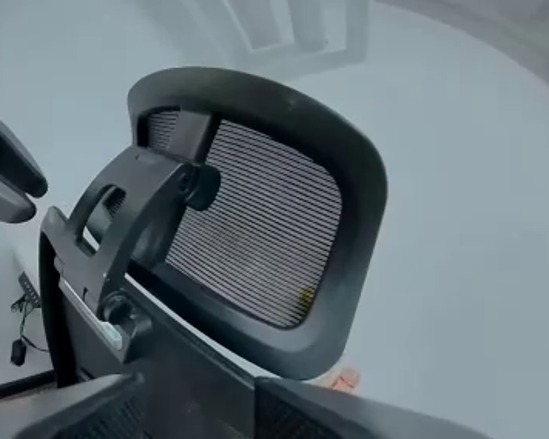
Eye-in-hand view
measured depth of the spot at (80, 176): 54.4 cm
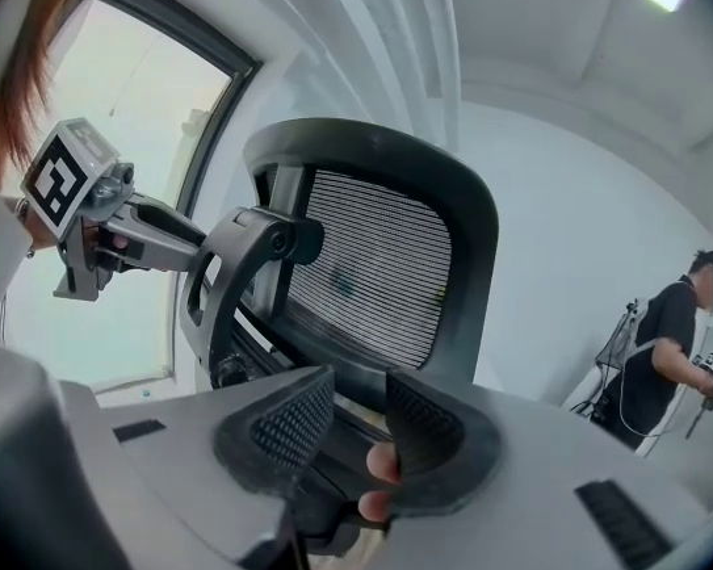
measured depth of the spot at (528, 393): 88.7 cm
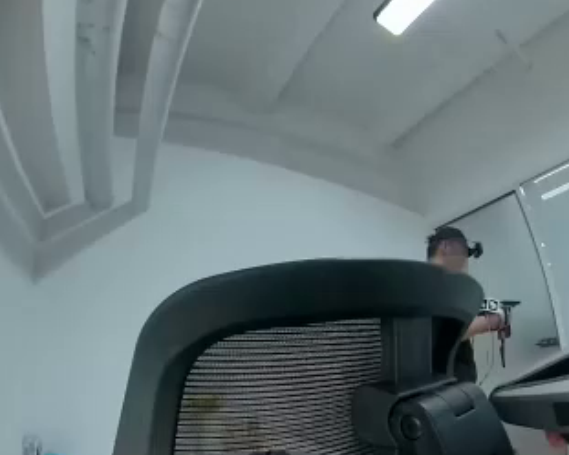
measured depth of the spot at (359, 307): 12.3 cm
